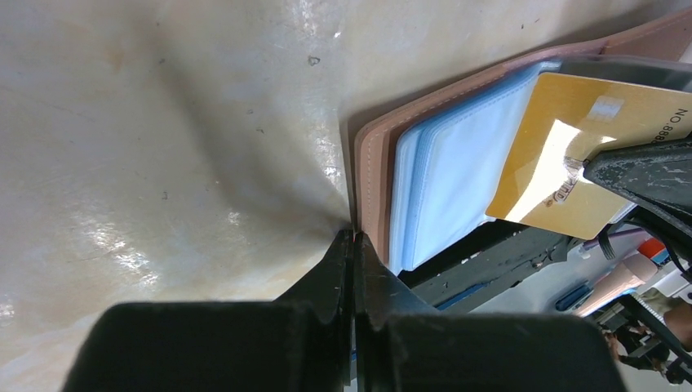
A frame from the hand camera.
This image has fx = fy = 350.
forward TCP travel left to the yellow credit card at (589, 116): 0.026 m
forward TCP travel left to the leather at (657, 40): 0.059 m
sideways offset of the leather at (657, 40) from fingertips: right: 0.125 m
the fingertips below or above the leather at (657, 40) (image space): below
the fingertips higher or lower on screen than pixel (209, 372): higher
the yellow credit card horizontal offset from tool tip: right: 0.090 m
